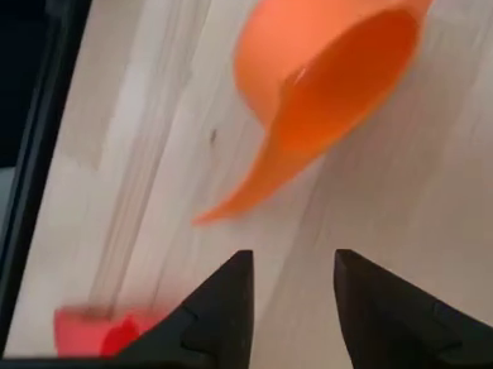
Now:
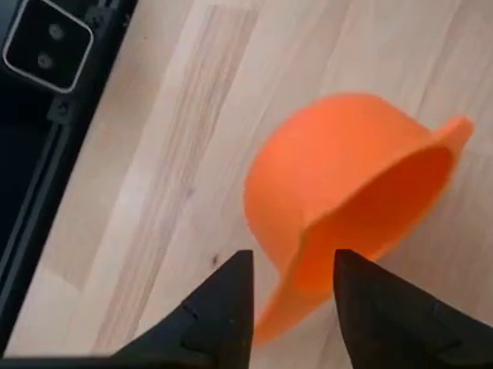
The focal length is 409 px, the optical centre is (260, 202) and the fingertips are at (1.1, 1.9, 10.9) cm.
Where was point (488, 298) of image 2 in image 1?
[445, 157]
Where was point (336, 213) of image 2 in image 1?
[309, 75]
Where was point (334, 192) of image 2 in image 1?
[306, 56]
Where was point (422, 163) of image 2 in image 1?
[384, 28]
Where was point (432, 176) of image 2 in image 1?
[397, 43]
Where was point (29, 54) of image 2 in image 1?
out of view
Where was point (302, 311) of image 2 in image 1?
[285, 175]
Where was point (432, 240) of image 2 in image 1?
[400, 110]
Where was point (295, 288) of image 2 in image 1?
[277, 150]
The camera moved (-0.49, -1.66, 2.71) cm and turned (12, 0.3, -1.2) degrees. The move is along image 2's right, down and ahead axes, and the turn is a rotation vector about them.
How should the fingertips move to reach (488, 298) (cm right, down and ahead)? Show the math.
In image 1: (445, 157)
Lens distortion: small
Without the rotation = (445, 157) rotated by (-12, -0.3, 1.2) degrees = (442, 247)
Parallax in y = 247 - 298 = -51 px
Pixels from centre = 247 - 202 = 45 px
Depth = (focal length · move down - pixels from centre · move ahead) / parallax = (409 · (-1.66) - 45 · 2.71) / (-51) = (-678.94 - 121.95) / (-51) = -800.89 / (-51) = 15.7 cm
Right of the camera = (x - centre x) · depth / focal length = (488 - 260) · 15.7 / 409 = 8.8 cm
Down from the camera = (y - centre y) · depth / focal length = (298 - 202) · 15.7 / 409 = 3.7 cm
Offset = (right, down, depth) - fingertips = (8.8, 3.7, 15.7) - (1.1, 1.9, 10.9) = (7.7, 1.8, 4.8) cm
Would closing now pinch that exact spot? no
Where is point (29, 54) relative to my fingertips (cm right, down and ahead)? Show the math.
In image 1: out of view, so can't triangulate
Depth ≈ 22.3 cm
Right of the camera = (x - centre x) · depth / focal length = (29 - 260) · 22.3 / 409 = -12.6 cm
Down from the camera = (y - centre y) · depth / focal length = (54 - 202) · 22.3 / 409 = -8.1 cm
Offset = (right, down, depth) - fingertips = (-12.6, -8.1, 22.3) - (1.1, 1.9, 10.9) = (-13.7, -10.0, 11.4) cm
Would closing now pinch that exact spot? no
